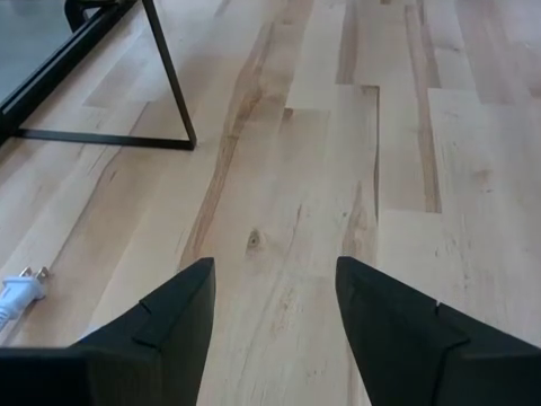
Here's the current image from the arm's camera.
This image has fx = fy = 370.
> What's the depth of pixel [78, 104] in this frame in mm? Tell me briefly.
382 millimeters or so.
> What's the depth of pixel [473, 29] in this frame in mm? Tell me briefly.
426 millimeters or so.
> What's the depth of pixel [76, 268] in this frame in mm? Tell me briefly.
250 millimeters or so.
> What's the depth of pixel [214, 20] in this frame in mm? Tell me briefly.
484 millimeters or so.
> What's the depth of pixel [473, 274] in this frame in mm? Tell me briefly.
236 millimeters or so.
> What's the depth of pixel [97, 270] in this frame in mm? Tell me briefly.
249 millimeters or so.
